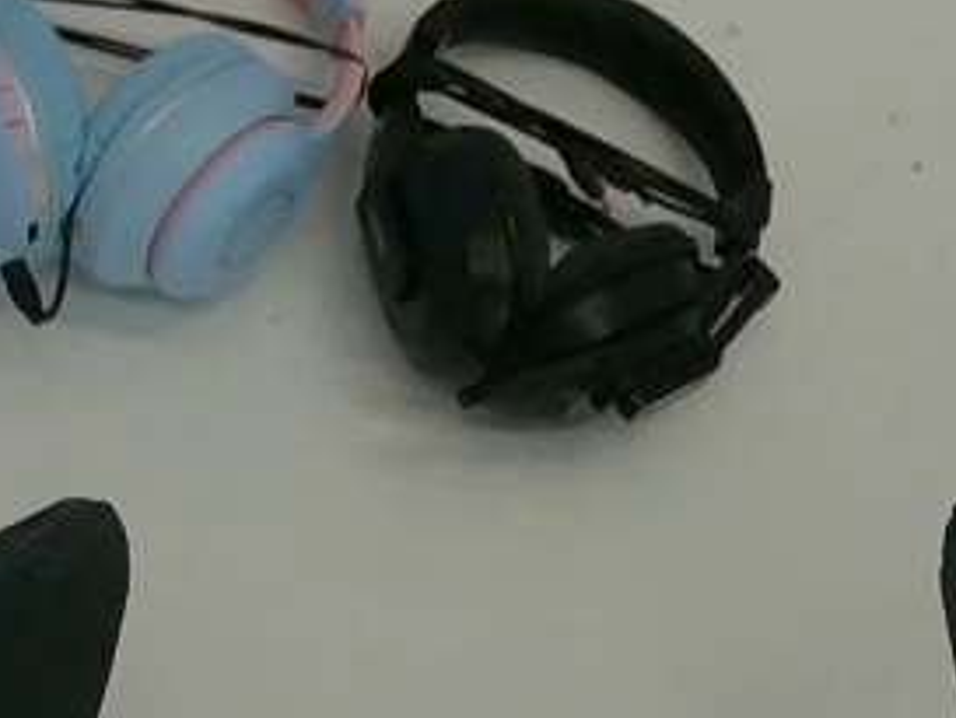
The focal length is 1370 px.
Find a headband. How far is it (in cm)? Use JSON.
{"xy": [586, 26], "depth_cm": 56.2}
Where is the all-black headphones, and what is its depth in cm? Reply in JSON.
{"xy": [618, 323], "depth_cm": 44.4}
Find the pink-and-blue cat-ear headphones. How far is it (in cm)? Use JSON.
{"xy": [197, 155], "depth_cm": 40.6}
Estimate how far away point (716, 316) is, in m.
0.491
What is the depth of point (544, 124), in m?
0.501
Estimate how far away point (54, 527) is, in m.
0.137
